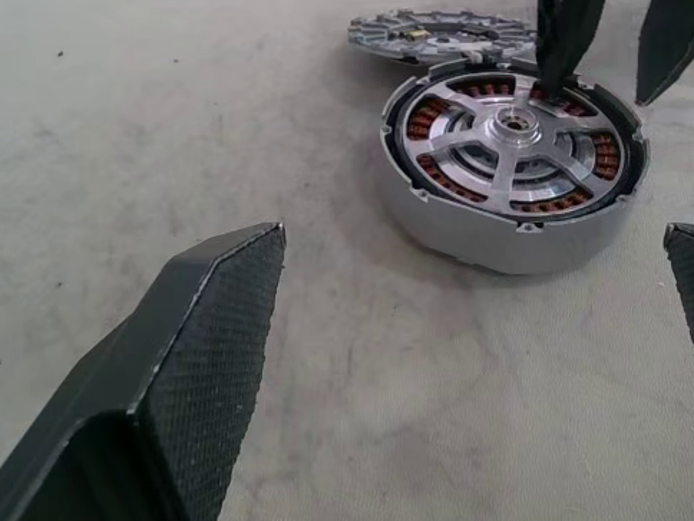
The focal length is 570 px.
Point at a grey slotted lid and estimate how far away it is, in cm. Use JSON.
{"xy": [407, 36], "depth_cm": 26.9}
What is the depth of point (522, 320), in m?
0.184
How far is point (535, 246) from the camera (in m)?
0.181
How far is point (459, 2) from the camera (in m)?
0.333
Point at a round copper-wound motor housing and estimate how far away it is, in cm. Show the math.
Pixel: (514, 180)
Opposite edges: (381, 123), (625, 206)
Size in pixels = √((625 - 381)² + (206 - 123)²) = 258 px
Real size ≈ 9.2 cm
Distance from the camera = focal length · real size / size in pixels = 570 · 9.2 / 258 = 20.3 cm
